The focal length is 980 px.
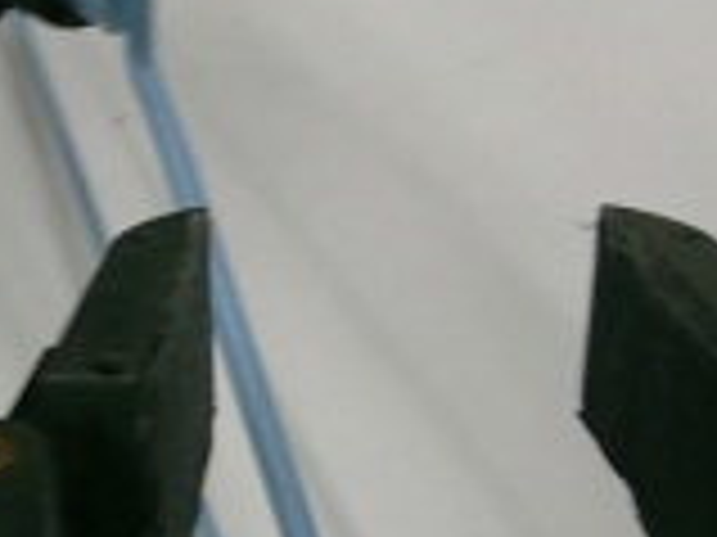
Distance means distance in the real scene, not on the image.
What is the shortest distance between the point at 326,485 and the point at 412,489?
21mm

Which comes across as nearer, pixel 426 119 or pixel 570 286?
pixel 570 286

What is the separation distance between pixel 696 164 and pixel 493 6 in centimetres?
9.2

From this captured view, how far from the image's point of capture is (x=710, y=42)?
33.5 cm

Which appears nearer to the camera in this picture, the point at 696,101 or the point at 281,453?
the point at 281,453

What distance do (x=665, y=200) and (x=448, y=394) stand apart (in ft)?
0.306

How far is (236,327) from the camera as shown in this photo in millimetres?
272

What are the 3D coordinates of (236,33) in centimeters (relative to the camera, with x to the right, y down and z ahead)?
(-4.3, -8.2, 33.9)

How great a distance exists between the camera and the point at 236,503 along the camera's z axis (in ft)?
0.803

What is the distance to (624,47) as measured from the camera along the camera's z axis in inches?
13.12

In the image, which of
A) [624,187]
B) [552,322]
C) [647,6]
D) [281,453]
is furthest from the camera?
[647,6]

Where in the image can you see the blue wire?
[236, 340]

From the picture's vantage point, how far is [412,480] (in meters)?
0.248

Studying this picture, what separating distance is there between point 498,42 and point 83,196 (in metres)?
0.148

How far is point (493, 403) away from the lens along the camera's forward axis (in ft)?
0.852

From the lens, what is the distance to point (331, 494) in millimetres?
246

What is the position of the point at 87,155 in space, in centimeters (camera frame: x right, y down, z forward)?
(-8.7, -3.6, 30.9)

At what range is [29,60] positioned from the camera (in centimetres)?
33.3
